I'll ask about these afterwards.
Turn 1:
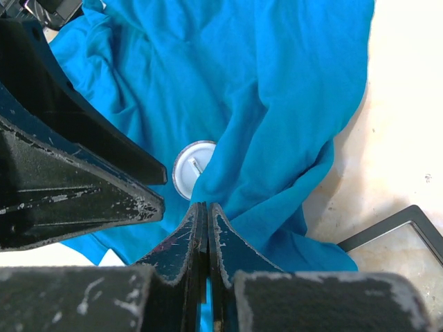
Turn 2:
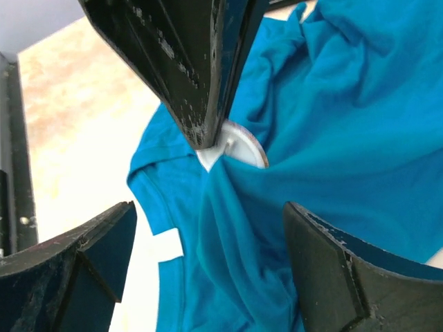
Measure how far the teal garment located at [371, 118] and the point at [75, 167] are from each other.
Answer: roughly 31.8 cm
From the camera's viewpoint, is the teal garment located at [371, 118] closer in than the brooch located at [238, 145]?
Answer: no
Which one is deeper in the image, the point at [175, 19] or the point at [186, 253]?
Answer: the point at [186, 253]
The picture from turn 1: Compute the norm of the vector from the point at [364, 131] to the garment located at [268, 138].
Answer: roughly 7.3 cm
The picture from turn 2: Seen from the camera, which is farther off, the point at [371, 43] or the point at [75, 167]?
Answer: the point at [75, 167]
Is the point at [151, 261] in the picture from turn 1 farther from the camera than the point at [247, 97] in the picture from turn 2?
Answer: no
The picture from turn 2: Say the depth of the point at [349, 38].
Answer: roughly 31.3 cm
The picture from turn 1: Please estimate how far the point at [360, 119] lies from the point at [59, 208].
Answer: roughly 19.8 cm
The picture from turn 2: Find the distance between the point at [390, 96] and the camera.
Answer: roughly 28.2 cm
